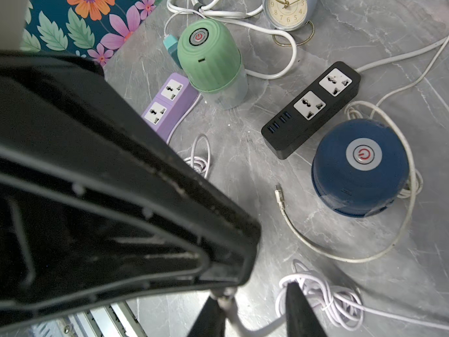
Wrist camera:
[INFO] the black power strip seen at (332, 89) width: 55 millimeters.
[INFO] the mint green grinder seen at (208, 52) camera range: 290 millimeters.
[INFO] d(the black power strip seen at (332, 89), the mint green grinder seen at (208, 52)): 180 millimeters.
[INFO] object length the black power strip seen at (332, 89): 161 millimeters.
[INFO] breadth of the mint green grinder seen at (208, 52): 81 millimeters.
[INFO] distance from camera to the black power strip seen at (332, 89): 318 millimeters.
